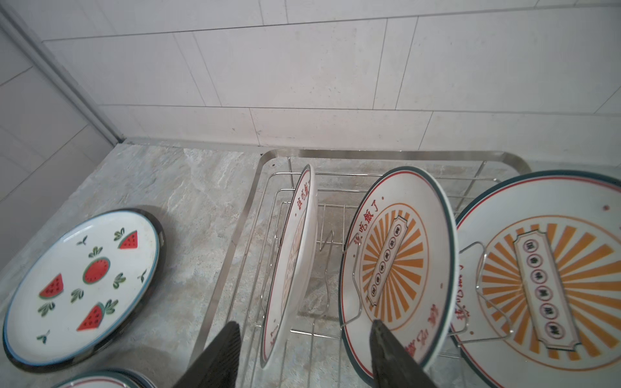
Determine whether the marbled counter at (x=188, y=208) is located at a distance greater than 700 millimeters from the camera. No.
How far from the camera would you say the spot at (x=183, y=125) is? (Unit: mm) 513
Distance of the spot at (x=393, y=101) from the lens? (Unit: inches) 14.5
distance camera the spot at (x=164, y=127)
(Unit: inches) 20.8
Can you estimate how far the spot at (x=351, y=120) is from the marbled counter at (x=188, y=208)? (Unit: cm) 34.2
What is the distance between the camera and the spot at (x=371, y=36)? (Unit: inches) 12.0
